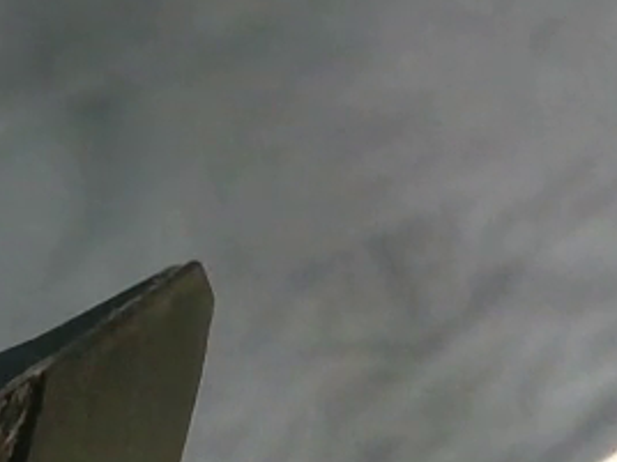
Is the spot at (88, 394) more remote from the camera than the spot at (314, 341)? No
Which one is farther, camera-wise: the spot at (56, 143) or the spot at (385, 396)? Reply in plain English. The spot at (385, 396) is more distant.
What's farther from the viewpoint: the spot at (116, 139) or the spot at (406, 311)? Reply in plain English. The spot at (406, 311) is further away.
Tell me how far into the scene the spot at (438, 182) sits, measured from the camera. Reply in plain English. Estimated at 23.8 centimetres.
